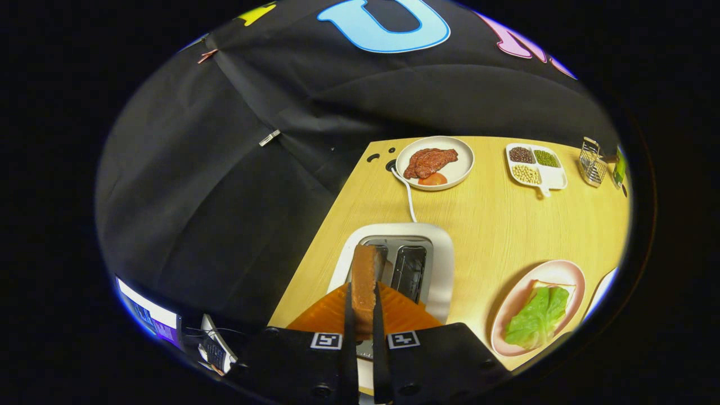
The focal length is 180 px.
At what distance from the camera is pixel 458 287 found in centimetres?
25.6

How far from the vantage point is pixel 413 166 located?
452mm

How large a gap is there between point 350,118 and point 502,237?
635 mm

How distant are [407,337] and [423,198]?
37.3 centimetres

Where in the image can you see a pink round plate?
(553,272)

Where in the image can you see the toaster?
(444, 252)

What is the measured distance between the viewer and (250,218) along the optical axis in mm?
643

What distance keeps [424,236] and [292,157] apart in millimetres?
778

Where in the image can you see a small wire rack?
[593,162]

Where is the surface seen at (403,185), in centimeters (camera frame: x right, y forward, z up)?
(9.5, 45.4, 6.9)

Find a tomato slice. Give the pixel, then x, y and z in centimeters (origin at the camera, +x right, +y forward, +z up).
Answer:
(433, 179), at (15.9, 40.8, 8.3)

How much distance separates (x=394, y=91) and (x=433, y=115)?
14.7 centimetres

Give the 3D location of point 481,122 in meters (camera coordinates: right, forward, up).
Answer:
(0.346, 0.412, 0.298)

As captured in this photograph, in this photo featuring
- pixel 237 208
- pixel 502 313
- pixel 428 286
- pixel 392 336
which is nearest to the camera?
pixel 392 336

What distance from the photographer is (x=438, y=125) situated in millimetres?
496

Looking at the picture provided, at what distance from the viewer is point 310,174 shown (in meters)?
0.850

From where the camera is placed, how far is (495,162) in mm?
363

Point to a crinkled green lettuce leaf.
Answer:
(537, 317)

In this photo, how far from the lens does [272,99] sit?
21.82 inches

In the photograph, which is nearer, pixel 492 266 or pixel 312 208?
pixel 492 266

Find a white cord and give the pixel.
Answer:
(410, 203)

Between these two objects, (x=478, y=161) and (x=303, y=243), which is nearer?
(x=478, y=161)

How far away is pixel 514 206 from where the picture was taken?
0.283m
